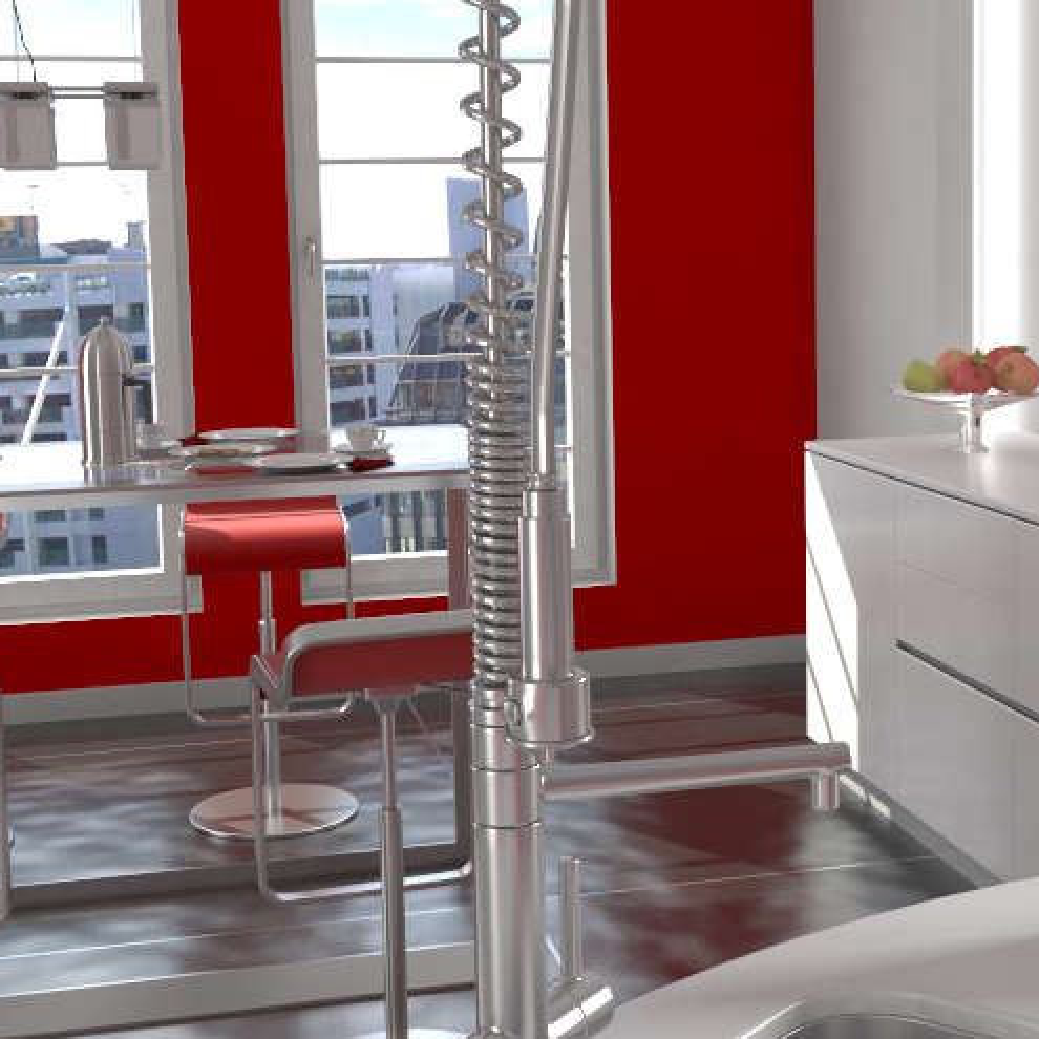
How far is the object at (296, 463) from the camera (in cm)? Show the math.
Edges: (247, 462), (346, 462)
Physical span ≈ 18.7 cm
Apparent span = 346 − 247 = 99 px
Focal length ≈ 1860 px
Distance from the camera = focal length × physical span ÷ apparent span = 1860 × 18.7 ÷ 99 = 351.3 cm
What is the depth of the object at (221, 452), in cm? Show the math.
Edges: (179, 448), (278, 448)
Physical span ≈ 19.8 cm
Apparent span = 278 − 179 = 99 px
Distance from the camera = focal length × physical span ÷ apparent span = 1860 × 19.8 ÷ 99 = 372.0 cm
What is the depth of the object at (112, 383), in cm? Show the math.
Edges: (104, 318), (111, 465)
Physical span ≈ 29.0 cm
Apparent span = √((111 − 104)² + (465 − 318)²) = 147 px
Distance from the camera = focal length × physical span ÷ apparent span = 1860 × 29.0 ÷ 147 = 366.9 cm
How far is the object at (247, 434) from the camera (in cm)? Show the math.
Edges: (198, 434), (296, 436)
Physical span ≈ 21.2 cm
Apparent span = √((296 − 198)² + (436 − 434)²) = 98 px
Distance from the camera = focal length × physical span ÷ apparent span = 1860 × 21.2 ÷ 98 = 402.4 cm
